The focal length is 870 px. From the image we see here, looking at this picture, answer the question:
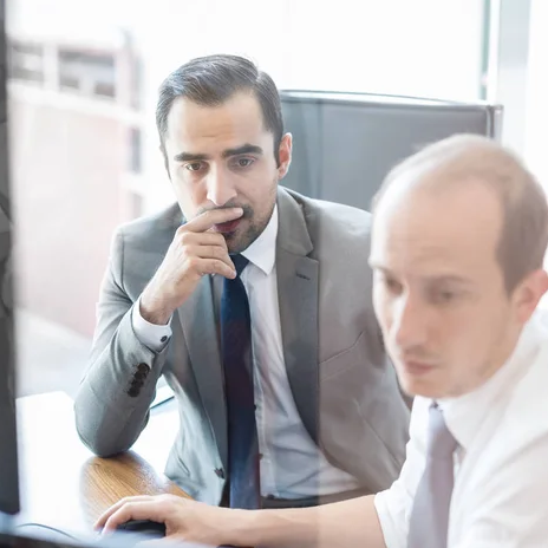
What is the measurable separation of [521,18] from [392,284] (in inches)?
11.0

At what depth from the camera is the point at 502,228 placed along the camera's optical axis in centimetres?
67

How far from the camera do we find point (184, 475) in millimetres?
912

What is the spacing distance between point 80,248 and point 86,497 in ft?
0.86

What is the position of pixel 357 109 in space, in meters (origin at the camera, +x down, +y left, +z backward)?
(-0.16, -0.08, -0.86)

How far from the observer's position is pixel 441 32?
84 centimetres

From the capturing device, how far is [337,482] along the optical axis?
87 cm

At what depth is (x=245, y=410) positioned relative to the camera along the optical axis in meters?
0.89

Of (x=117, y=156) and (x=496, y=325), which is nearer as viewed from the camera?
(x=496, y=325)

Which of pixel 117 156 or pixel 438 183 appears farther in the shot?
pixel 117 156

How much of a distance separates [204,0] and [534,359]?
1.61 ft

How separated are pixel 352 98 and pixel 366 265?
0.20 metres

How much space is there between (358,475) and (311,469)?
0.18ft

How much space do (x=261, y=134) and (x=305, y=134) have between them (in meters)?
0.05

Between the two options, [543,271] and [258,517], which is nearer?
[543,271]

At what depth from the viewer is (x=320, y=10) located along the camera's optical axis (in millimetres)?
877

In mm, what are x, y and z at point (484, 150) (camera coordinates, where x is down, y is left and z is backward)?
(-98, -167, -692)

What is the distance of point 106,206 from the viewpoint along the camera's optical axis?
914 millimetres

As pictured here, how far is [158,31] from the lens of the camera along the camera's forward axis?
0.90 m

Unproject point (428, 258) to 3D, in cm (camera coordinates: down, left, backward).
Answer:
(-1, -12, -67)

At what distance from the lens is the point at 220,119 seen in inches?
32.6
